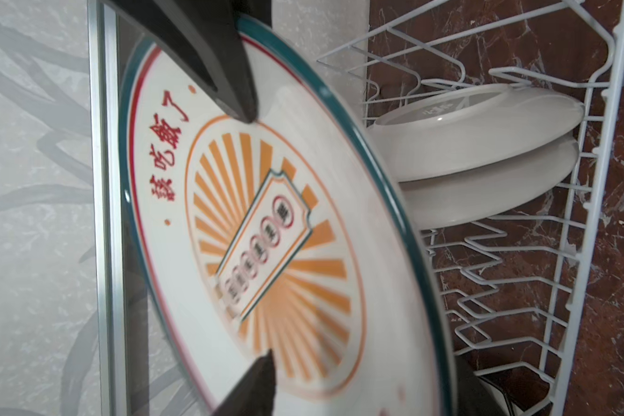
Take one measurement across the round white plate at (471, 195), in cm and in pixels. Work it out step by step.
Real span ≈ 2.6 cm
Opposite edges: (488, 165), (501, 211)
Apparent span = sqrt((501 - 488)^2 + (211 - 165)^2) = 48 px
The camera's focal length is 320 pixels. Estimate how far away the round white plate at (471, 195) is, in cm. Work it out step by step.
Depth = focal length * real span / apparent span = 320 * 2.6 / 48 = 17.3 cm
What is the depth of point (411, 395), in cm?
8.2
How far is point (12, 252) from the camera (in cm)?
41.2
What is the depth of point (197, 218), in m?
0.17
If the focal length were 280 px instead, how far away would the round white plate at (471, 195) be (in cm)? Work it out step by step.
Depth = focal length * real span / apparent span = 280 * 2.6 / 48 = 15.2 cm
